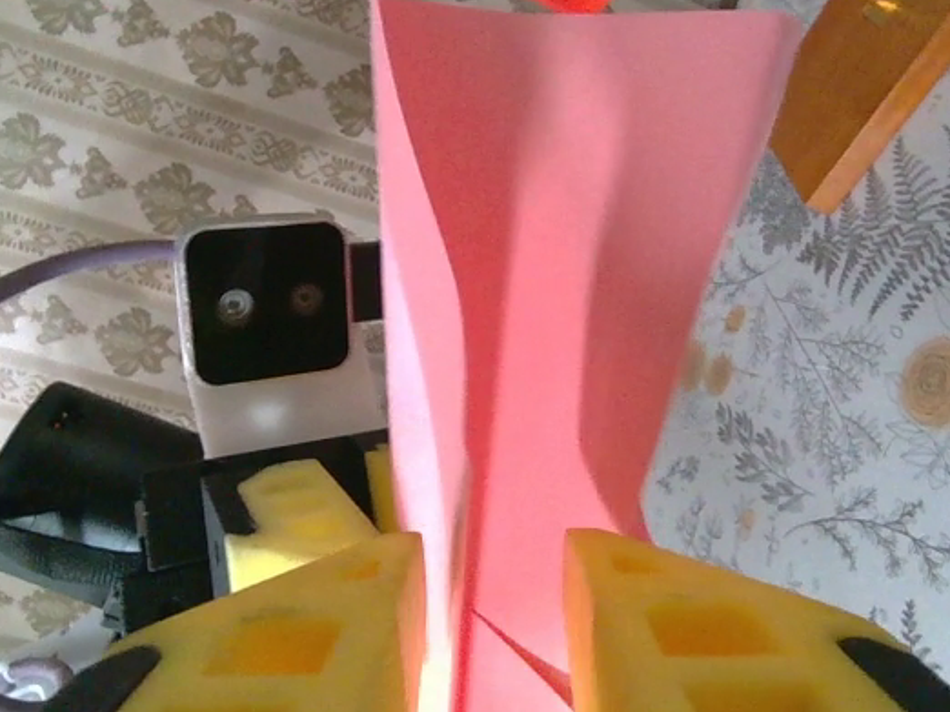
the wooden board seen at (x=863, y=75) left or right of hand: Right
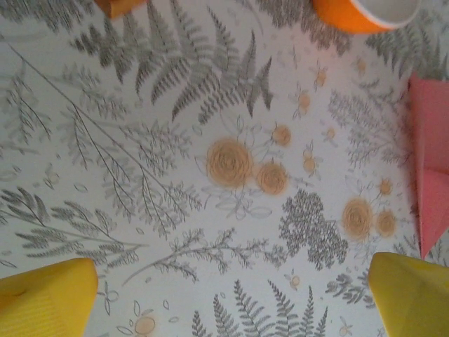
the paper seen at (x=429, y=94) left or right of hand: Right
